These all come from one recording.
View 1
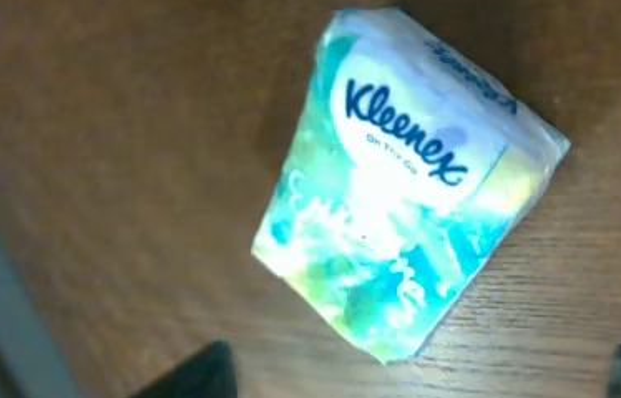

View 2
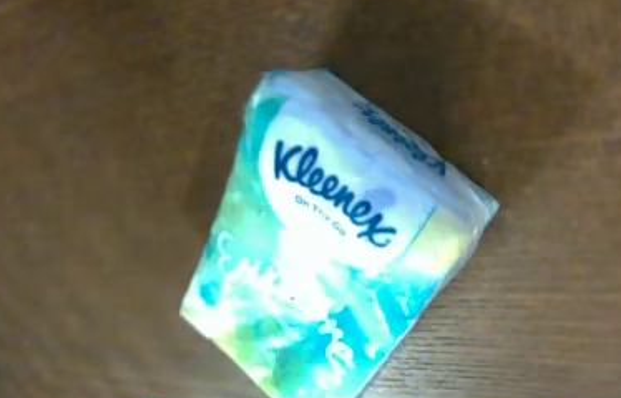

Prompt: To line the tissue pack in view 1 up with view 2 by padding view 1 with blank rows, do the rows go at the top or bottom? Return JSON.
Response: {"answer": "top"}

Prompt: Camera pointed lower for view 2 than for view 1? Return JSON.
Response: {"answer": "no"}

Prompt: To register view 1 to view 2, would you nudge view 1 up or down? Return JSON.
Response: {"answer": "down"}

